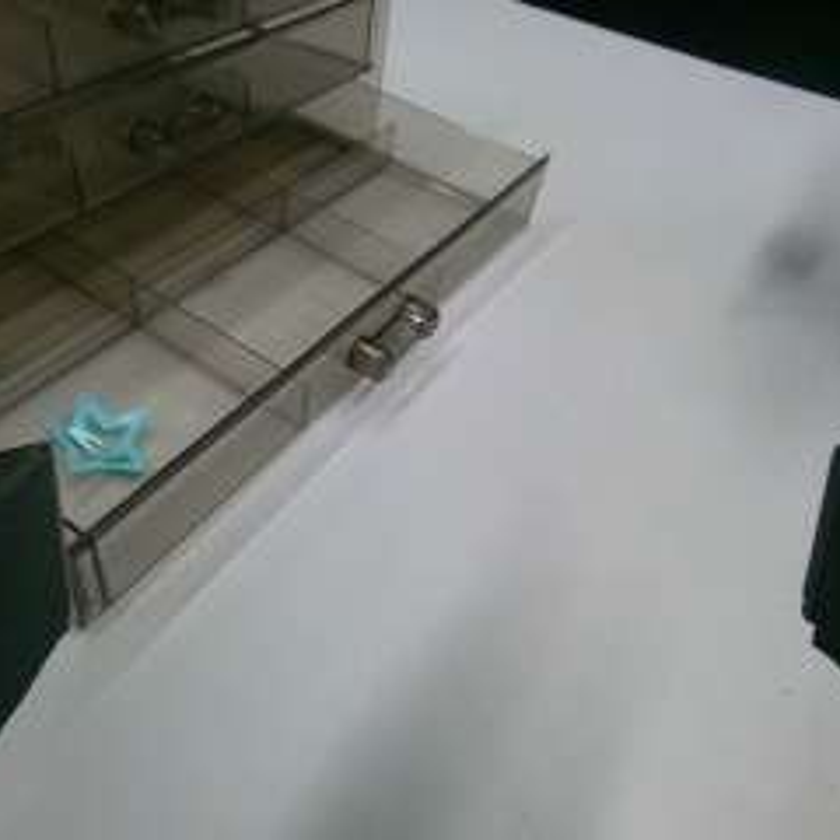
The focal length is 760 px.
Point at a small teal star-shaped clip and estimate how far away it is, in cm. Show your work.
Pixel: (96, 453)
Opposite edges: (54, 434), (138, 434)
Span in pixels = 138 - 54 = 84 px
Physical span: about 2.3 cm
Distance = focal length * physical span / span in pixels = 760 * 2.3 / 84 = 20.8 cm
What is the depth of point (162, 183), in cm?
29.0
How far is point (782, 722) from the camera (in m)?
0.17
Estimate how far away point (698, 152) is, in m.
0.36
